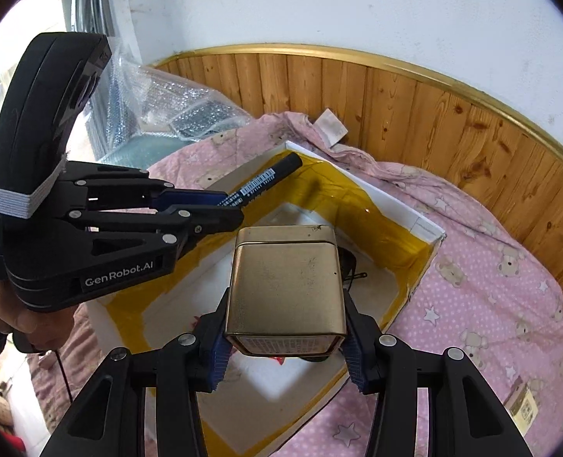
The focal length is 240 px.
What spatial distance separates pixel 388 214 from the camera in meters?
0.244

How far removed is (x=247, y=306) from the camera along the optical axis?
3.38 inches

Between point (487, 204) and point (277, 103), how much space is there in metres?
0.496

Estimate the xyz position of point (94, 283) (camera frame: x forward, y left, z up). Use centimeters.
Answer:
(7.1, 7.4, -2.1)

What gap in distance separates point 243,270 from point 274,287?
0.049 ft

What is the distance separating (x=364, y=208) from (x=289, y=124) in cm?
31.8

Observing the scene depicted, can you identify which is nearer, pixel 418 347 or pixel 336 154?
pixel 418 347

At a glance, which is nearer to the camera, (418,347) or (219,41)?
(418,347)

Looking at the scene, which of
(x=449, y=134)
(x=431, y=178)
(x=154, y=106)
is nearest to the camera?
(x=449, y=134)

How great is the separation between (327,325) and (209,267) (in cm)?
26.7

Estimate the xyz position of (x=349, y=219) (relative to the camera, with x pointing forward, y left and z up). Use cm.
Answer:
(30.1, -8.8, 1.2)

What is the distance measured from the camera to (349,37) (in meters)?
0.299

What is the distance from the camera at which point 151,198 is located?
137mm

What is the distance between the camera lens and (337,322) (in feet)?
0.261

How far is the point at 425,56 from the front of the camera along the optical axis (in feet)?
0.778

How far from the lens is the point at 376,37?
0.268m

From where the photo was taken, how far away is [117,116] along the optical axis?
0.709 meters

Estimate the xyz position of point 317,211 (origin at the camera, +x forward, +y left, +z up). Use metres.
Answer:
(0.342, -0.052, 0.024)

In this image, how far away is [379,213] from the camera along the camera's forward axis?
0.253 metres

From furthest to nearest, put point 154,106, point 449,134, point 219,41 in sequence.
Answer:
1. point 154,106
2. point 219,41
3. point 449,134

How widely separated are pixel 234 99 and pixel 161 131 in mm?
261

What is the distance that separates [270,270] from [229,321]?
2.6cm
